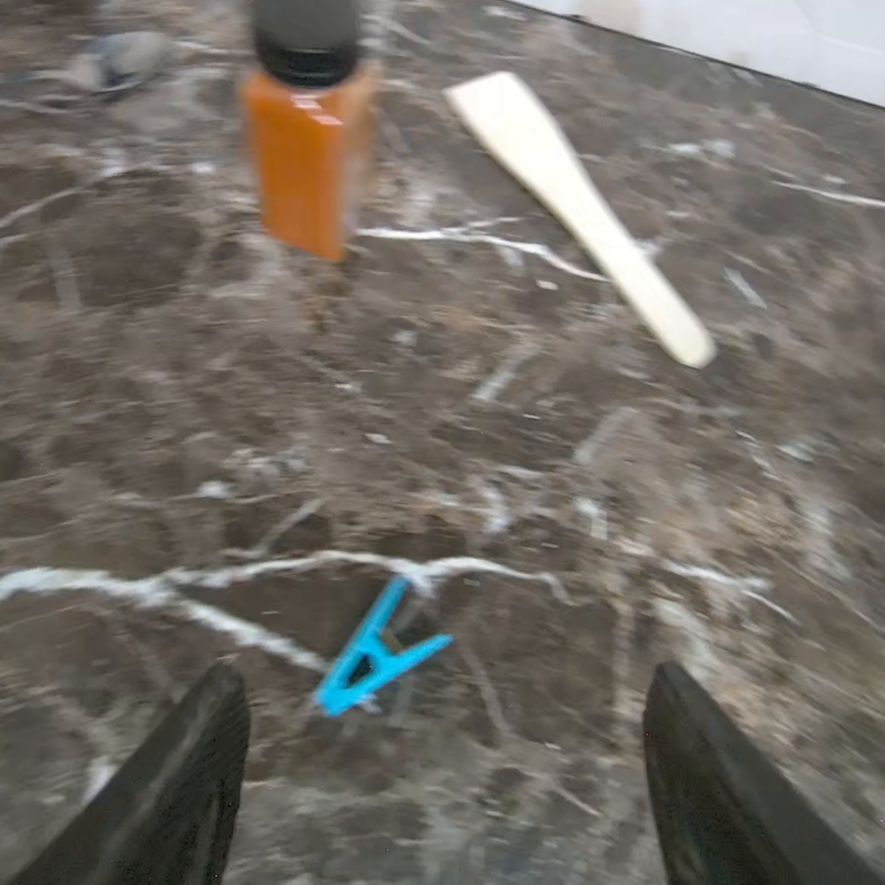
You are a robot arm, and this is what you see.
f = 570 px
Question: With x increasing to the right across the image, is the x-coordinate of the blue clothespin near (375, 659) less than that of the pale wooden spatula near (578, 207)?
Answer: Yes.

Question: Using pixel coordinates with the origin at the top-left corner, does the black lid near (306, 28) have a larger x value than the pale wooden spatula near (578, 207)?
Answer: No.

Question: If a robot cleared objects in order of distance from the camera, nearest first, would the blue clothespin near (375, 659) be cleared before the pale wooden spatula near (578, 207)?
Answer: Yes.

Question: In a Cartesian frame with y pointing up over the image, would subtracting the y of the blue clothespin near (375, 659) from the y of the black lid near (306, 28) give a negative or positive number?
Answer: Positive.

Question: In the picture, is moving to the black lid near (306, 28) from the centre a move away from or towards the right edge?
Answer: Away from.

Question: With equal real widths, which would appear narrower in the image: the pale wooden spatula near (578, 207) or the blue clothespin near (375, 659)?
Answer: The pale wooden spatula.

